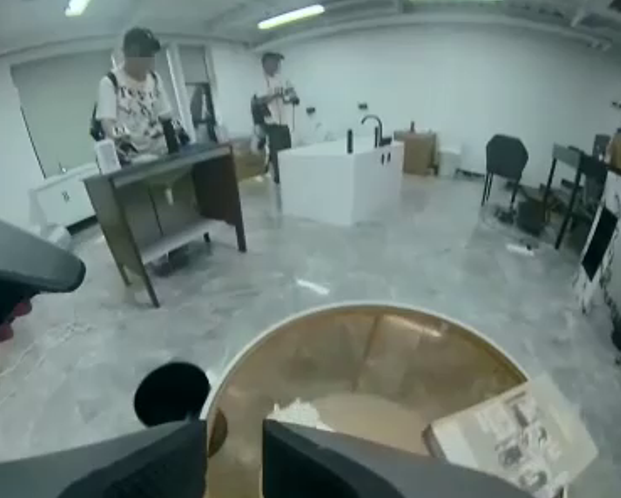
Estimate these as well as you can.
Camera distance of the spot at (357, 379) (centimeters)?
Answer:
The camera sees the spot at (357, 379) at a depth of 60.8 centimeters.
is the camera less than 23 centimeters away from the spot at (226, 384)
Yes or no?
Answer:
no
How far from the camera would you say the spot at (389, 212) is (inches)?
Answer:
The depth of the spot at (389, 212) is 96.3 inches.
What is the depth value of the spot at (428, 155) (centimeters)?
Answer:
The spot at (428, 155) has a depth from the camera of 404.2 centimeters.
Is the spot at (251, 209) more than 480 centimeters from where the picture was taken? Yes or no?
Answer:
no
